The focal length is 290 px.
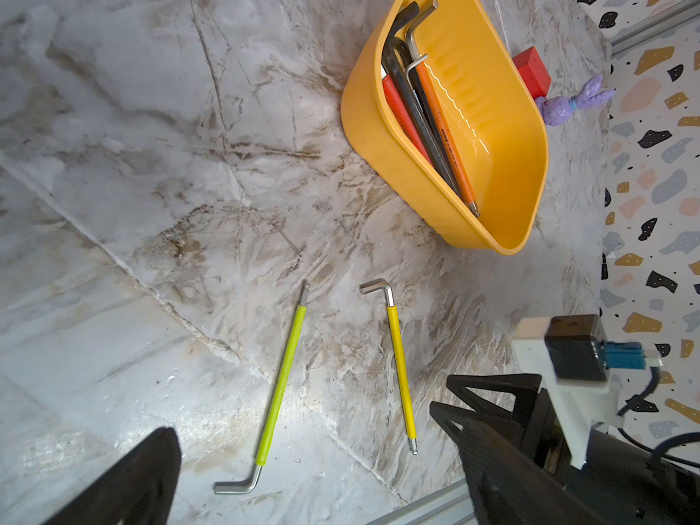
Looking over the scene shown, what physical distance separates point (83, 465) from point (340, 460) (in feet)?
0.648

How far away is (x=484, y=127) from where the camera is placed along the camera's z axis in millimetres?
374

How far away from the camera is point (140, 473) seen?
0.227 ft

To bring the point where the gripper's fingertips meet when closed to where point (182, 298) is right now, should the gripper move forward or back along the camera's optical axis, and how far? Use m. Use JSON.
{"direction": "forward", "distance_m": 0.102}

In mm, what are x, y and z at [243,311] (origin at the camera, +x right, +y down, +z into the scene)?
(-83, 36, 220)

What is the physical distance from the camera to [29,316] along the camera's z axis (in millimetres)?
148

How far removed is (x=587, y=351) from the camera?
19.6cm

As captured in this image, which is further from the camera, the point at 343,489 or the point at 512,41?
the point at 512,41

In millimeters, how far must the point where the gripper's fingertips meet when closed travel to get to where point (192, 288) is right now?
152

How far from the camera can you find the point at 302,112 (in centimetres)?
25.2

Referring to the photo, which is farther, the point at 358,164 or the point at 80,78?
the point at 358,164

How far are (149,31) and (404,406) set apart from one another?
364 millimetres

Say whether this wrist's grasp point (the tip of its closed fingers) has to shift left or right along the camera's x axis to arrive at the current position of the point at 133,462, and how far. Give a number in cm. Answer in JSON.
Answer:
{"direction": "left", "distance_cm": 4.7}

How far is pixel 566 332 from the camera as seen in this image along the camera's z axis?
20.5 centimetres

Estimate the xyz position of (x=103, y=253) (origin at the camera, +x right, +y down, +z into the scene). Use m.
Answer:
(-0.153, -0.006, 0.169)

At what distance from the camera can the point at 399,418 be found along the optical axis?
31.6 centimetres

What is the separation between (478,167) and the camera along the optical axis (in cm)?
38.7

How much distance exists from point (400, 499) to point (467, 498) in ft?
0.403

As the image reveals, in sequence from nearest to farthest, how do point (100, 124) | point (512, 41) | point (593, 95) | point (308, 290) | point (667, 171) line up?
point (100, 124)
point (308, 290)
point (593, 95)
point (512, 41)
point (667, 171)

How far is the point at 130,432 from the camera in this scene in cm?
17.5

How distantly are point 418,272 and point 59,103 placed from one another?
0.316 meters

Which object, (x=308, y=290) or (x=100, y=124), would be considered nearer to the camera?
(x=100, y=124)

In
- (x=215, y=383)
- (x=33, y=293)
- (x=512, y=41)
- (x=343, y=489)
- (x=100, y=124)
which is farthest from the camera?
(x=512, y=41)

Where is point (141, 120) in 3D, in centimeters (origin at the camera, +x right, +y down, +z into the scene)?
(-13.7, -8.7, 18.2)

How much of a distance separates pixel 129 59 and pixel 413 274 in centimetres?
29.0

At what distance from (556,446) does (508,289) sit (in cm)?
24.4

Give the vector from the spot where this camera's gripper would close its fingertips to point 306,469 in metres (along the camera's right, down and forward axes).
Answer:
(-0.029, 0.117, 0.158)
